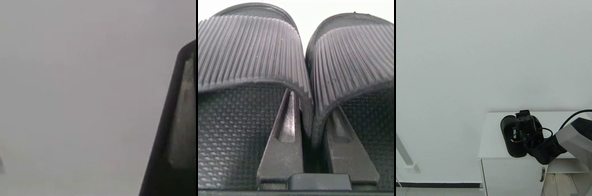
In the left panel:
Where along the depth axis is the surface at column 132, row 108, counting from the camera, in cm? about 77.9 cm
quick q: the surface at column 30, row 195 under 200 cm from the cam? yes
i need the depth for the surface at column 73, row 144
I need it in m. about 0.870 m
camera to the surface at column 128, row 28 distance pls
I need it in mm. about 652 mm
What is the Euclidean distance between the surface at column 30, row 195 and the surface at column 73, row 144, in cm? about 23.0 cm
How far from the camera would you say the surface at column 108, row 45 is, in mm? about 680 mm
